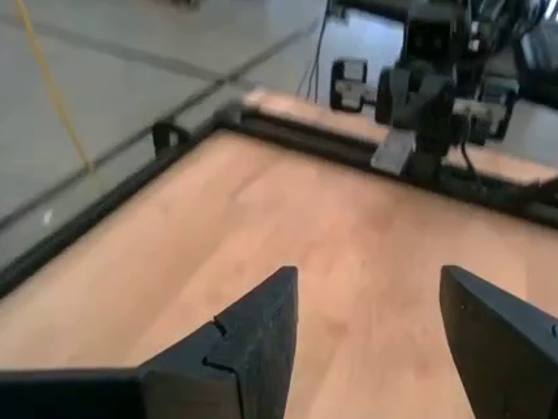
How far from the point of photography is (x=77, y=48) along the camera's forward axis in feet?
10.964

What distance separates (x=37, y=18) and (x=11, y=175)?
2376mm

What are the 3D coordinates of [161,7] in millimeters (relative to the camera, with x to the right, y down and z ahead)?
(-1129, -1979, 4246)

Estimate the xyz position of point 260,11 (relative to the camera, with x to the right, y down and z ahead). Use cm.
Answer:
(-17.4, -202.2, 431.6)

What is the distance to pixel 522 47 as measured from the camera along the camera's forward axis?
34.74 inches

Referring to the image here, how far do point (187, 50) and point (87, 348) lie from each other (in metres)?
3.343

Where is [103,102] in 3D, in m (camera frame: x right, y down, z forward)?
(-1.067, -0.661, 2.719)

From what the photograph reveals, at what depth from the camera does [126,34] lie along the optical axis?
3636 mm

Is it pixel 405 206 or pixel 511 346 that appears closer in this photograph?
pixel 511 346

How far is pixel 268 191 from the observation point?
0.638 m

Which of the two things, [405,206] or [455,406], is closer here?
[455,406]

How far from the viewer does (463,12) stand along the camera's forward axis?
40.1cm

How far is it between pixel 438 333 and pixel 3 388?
1.553 ft

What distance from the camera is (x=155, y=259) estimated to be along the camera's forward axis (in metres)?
0.533

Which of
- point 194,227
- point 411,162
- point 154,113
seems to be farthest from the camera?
point 154,113

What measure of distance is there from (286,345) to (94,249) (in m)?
0.510

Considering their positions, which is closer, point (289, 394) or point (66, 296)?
point (289, 394)

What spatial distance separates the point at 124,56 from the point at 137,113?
3.037ft

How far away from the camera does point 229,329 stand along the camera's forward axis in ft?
0.237

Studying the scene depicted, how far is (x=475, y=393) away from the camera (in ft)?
0.268

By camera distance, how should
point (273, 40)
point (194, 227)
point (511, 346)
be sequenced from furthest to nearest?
point (273, 40) > point (194, 227) > point (511, 346)

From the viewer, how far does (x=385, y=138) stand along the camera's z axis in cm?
71.2

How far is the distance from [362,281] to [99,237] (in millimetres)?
334
